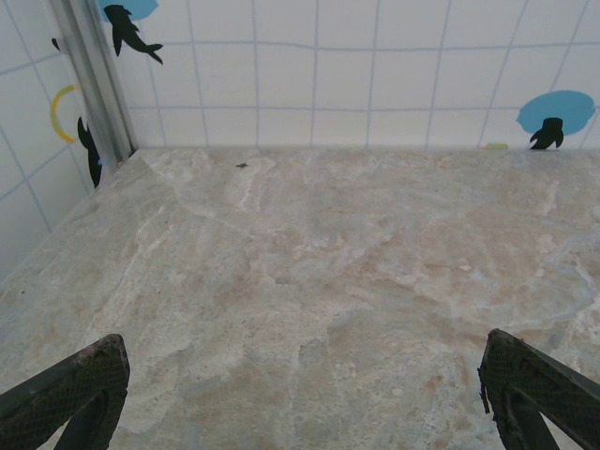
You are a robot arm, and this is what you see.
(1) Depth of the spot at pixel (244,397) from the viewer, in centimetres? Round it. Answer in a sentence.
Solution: The camera is separated from the spot at pixel (244,397) by 20 centimetres.
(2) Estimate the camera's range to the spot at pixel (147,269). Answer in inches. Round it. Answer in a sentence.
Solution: The estimated depth of the spot at pixel (147,269) from the camera is 11 inches.
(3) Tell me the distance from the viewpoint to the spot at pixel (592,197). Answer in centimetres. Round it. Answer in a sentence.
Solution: The spot at pixel (592,197) lies at roughly 35 centimetres from the camera.
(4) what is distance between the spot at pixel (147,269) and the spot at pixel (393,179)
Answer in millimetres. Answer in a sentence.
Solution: Measured point to point, the spot at pixel (147,269) and the spot at pixel (393,179) are 257 millimetres apart.
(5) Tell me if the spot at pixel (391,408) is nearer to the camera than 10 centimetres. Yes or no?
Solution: no
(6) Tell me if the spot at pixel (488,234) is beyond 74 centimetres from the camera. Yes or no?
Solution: no
